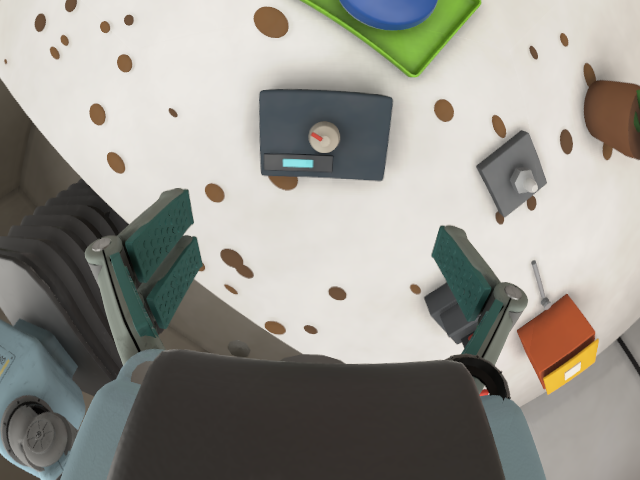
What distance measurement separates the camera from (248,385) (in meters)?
0.020

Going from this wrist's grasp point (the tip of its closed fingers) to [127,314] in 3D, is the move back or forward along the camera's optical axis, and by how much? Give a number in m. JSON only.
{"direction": "back", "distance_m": 0.079}

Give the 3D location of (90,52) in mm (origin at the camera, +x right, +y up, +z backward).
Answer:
(-313, 256, -228)

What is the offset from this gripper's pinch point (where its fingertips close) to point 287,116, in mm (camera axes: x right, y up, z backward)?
(-29, 116, -117)

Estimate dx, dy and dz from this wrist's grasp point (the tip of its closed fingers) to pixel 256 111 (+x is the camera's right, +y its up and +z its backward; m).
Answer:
(-0.071, 0.144, -0.159)

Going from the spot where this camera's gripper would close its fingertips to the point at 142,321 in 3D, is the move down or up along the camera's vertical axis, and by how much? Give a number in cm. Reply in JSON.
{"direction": "down", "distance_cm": 2.1}

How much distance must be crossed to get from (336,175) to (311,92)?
0.289ft

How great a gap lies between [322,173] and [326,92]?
83 mm

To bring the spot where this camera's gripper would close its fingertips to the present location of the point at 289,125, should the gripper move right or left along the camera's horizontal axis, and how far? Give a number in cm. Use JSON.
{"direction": "left", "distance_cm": 2.7}

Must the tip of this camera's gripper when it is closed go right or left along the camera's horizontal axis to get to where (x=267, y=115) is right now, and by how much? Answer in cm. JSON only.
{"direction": "left", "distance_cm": 4.9}

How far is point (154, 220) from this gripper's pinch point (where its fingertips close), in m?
0.073

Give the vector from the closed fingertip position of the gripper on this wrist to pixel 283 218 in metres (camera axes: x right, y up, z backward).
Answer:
(-0.046, 0.026, -0.232)

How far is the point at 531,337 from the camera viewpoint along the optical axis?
0.459m

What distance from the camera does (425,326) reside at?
479mm

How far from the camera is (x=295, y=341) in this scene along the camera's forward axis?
0.501 meters

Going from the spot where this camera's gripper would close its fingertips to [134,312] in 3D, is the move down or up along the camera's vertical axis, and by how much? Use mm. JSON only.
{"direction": "down", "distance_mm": 20}

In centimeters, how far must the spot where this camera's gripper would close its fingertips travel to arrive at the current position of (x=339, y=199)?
22.4

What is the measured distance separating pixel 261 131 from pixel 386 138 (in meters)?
0.124

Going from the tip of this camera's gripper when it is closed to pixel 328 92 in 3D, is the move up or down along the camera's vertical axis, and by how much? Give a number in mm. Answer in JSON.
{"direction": "up", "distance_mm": 136}

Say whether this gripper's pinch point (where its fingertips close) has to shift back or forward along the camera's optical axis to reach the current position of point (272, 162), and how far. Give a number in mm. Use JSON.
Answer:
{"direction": "forward", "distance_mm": 139}
